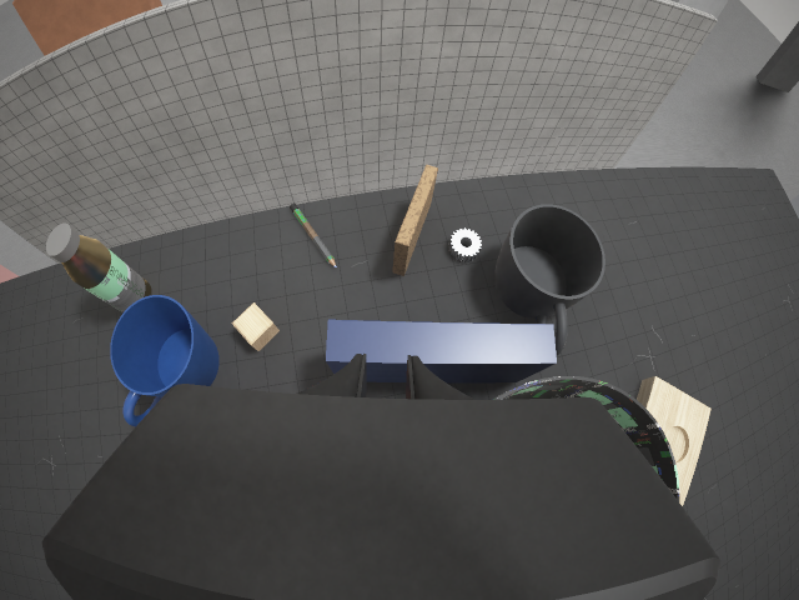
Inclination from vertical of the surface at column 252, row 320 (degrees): 90
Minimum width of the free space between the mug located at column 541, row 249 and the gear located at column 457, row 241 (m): 0.019
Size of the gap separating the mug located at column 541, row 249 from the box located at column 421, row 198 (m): 0.079
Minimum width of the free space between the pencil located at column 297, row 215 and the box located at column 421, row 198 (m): 0.055
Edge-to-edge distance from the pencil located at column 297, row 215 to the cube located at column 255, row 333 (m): 0.080
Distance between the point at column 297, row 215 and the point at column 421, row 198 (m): 0.137
